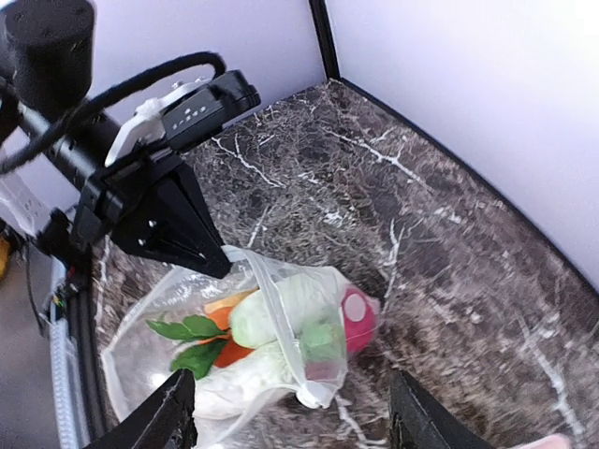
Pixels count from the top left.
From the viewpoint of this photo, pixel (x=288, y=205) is 54.2 cm away.
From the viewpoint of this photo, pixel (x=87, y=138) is 18.0 cm away.
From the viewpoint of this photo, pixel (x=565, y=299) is 31.9 cm away.
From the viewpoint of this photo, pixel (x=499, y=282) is 36.8 cm away.
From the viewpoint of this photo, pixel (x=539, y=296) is 33.6 cm away.
